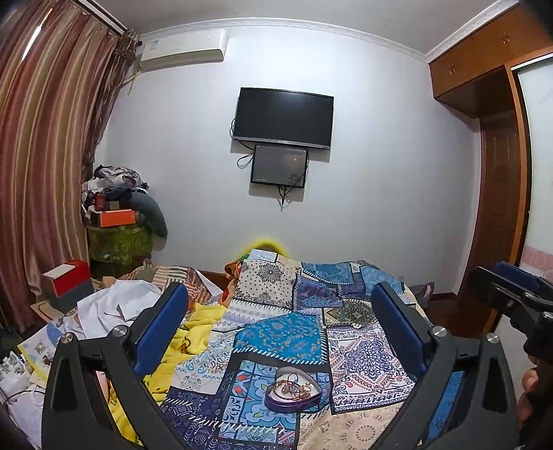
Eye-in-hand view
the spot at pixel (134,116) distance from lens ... 1.58 meters
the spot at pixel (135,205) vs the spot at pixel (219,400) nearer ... The spot at pixel (219,400)
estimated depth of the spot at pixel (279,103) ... 1.51 meters
